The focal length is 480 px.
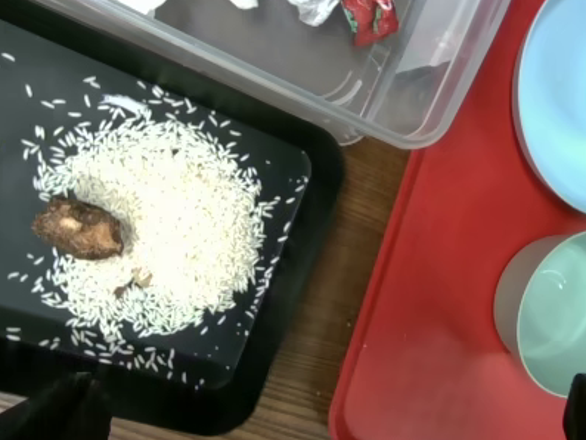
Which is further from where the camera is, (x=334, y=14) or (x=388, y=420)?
(x=388, y=420)

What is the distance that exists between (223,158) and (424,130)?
0.417 feet

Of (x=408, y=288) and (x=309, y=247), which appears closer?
(x=309, y=247)

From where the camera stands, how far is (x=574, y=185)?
1.120ft

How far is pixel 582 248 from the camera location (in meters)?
0.336

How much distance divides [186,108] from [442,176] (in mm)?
172

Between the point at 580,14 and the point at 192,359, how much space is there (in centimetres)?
35.8

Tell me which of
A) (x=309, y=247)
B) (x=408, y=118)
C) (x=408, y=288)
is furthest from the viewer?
(x=408, y=288)

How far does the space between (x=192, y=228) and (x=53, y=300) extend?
8.7 cm

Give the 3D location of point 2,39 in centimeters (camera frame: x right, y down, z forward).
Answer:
(-15.1, -9.5, 26.6)

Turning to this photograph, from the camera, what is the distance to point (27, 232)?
0.914 feet

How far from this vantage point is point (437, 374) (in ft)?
1.123

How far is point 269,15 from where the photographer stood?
28.4 cm

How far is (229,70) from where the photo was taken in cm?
19.7

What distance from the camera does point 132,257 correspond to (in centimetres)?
28.9

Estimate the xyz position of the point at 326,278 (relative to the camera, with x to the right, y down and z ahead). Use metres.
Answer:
(0.023, 0.039, 0.319)

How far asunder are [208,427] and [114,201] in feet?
0.469

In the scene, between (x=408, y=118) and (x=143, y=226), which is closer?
(x=408, y=118)

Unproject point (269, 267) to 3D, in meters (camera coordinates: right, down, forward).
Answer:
(-0.014, 0.031, 0.307)

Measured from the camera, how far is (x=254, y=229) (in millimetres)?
302

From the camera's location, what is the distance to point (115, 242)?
0.270 meters

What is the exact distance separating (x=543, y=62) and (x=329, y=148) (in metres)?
0.178

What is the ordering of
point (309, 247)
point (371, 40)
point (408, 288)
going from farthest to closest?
point (408, 288) > point (309, 247) > point (371, 40)
